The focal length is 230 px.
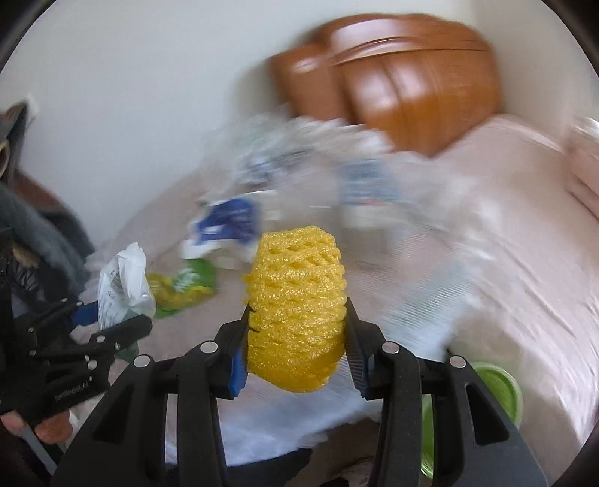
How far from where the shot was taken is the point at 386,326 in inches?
7.79

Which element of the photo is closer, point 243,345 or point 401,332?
point 243,345

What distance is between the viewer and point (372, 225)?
272 millimetres

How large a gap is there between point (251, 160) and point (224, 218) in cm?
13.7

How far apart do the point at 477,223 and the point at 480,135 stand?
101.5 cm

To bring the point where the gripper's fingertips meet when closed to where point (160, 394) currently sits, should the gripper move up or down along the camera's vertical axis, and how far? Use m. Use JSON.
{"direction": "down", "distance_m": 0.017}

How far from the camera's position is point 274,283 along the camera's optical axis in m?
0.108

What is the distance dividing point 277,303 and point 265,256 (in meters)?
0.026

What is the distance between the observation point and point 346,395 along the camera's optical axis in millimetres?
191

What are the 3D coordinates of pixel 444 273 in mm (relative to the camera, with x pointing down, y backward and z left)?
(28, -208, -154)

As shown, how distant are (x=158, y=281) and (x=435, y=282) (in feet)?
1.082

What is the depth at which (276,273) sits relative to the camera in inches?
4.32

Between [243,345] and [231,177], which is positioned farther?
[231,177]

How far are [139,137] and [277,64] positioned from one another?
39.3cm

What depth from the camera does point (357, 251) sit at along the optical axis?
255 millimetres

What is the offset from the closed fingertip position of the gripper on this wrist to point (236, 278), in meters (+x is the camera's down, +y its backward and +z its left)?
(0.005, -0.158, 0.082)

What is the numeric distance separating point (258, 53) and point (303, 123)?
0.832 feet

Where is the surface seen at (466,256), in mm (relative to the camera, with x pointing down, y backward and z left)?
(11, -209, -186)

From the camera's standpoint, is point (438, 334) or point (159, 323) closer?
point (438, 334)

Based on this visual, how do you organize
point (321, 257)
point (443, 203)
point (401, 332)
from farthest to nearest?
point (443, 203), point (401, 332), point (321, 257)

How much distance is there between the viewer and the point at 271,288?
107 mm

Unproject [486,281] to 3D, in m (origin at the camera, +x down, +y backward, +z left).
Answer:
(0.056, -0.281, -0.303)

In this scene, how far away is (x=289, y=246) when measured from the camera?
121 mm

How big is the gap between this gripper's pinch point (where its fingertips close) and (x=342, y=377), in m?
0.108

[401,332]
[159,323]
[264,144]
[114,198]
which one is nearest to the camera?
[401,332]

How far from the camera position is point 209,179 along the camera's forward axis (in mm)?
352

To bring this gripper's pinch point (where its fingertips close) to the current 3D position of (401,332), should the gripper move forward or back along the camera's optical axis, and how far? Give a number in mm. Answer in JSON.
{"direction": "forward", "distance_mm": 65}
